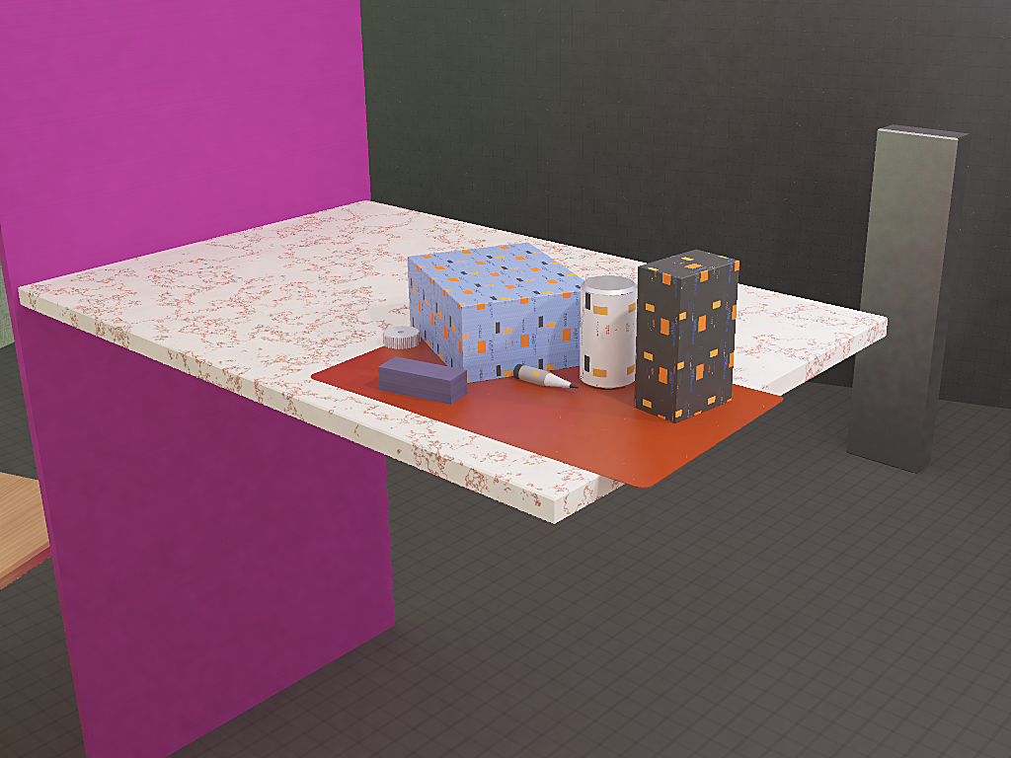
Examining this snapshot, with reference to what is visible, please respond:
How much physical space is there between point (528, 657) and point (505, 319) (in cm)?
128.9

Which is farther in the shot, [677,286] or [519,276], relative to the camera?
[519,276]

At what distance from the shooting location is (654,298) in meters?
1.333

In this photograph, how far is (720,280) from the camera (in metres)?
1.340

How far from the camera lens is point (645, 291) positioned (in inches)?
52.77

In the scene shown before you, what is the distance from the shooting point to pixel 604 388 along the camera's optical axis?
144.6cm

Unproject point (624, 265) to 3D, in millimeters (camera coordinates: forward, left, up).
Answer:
(1915, -184, 175)

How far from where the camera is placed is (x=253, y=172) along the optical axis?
2127 millimetres

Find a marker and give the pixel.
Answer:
(540, 377)

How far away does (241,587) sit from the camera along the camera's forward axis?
233.8 centimetres

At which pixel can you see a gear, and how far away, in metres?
(401, 338), 1.582 metres

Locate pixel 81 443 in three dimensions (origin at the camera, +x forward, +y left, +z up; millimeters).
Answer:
(2005, 685, -105)

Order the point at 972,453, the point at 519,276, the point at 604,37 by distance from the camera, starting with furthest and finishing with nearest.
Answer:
the point at 604,37
the point at 972,453
the point at 519,276

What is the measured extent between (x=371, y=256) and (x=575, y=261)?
32.6 centimetres

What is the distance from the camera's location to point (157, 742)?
2276 millimetres

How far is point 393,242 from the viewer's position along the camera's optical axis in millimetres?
2059

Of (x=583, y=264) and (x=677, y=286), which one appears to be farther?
(x=583, y=264)

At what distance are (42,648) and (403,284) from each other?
1348mm

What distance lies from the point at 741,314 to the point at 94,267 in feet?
3.291
